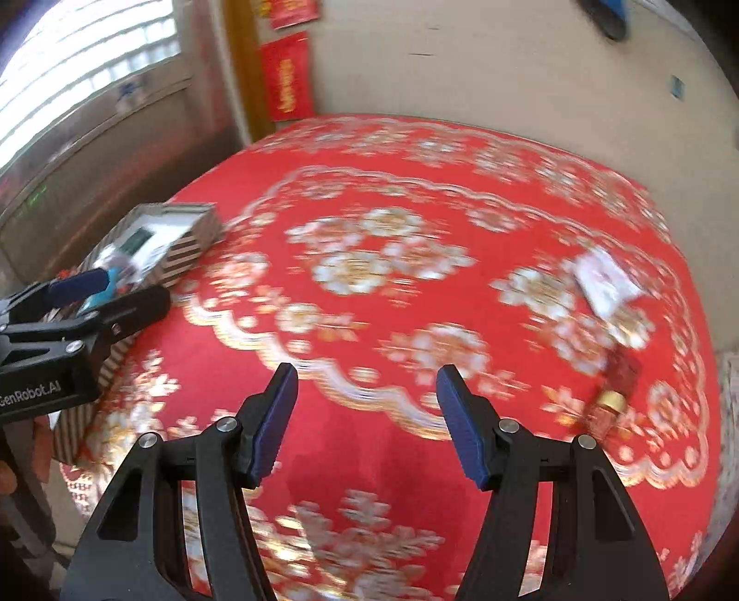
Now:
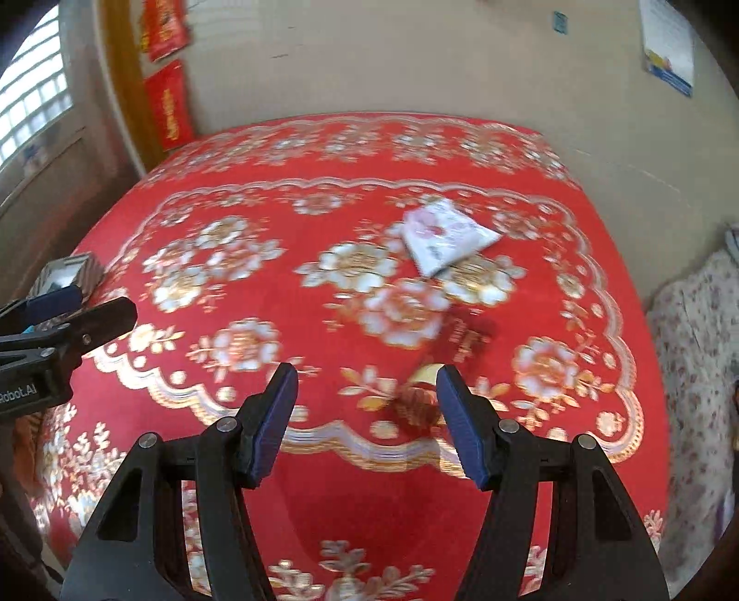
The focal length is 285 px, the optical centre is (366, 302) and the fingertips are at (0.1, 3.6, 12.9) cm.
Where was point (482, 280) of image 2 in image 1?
[630, 327]
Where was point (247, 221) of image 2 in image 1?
[421, 218]
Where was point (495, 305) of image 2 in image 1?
[638, 350]
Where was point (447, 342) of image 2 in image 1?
[617, 376]
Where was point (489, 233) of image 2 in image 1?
[633, 287]
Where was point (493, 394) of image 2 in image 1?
[637, 421]
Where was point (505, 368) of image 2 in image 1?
[643, 402]
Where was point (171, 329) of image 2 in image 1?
[348, 316]
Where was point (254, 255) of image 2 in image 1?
[441, 257]
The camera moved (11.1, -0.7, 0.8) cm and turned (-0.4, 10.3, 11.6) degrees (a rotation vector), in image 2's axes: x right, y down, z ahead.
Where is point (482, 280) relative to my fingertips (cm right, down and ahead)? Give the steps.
In image 1: (630, 327)
Lens distortion: too large to triangulate
Depth ≈ 19.7 cm
Right of the camera ≈ 8.6 cm
Down from the camera ≈ -1.6 cm
Offset = (right, down, depth) - fingertips = (8.6, -1.6, 19.7) - (0.1, 3.6, 12.9) = (8.5, -5.2, 6.8) cm
Between the fingers? no
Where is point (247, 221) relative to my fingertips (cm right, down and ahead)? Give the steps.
In image 1: (421, 218)
Lens distortion: too large to triangulate
Depth ≈ 27.1 cm
Right of the camera ≈ -12.4 cm
Down from the camera ≈ -8.4 cm
Offset = (right, down, depth) - fingertips = (-12.4, -8.4, 27.1) - (0.1, 3.6, 12.9) = (-12.5, -12.0, 14.2) cm
Between the fingers? no
